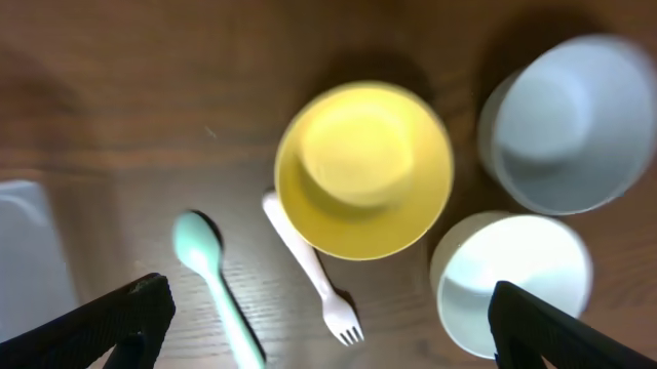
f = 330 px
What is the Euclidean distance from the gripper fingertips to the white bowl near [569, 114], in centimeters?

27.8 centimeters

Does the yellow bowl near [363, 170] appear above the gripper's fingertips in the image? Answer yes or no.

Yes

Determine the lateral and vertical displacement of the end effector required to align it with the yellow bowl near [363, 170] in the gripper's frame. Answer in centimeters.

2.9 centimeters to the right, 3.0 centimeters down

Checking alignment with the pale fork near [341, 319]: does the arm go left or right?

Right

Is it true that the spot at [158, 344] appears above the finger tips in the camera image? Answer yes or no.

No

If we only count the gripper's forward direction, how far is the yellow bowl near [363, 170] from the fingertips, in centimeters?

17.3 centimeters

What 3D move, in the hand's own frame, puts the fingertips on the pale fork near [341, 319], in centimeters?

1.3 centimeters to the right, 15.1 centimeters down, 13.7 centimeters forward

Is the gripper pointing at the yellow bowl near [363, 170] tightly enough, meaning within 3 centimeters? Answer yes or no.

No

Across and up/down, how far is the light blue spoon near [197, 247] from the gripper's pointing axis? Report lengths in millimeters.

101 millimeters to the left, 82 millimeters down

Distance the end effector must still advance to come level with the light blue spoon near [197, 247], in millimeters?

143 millimeters

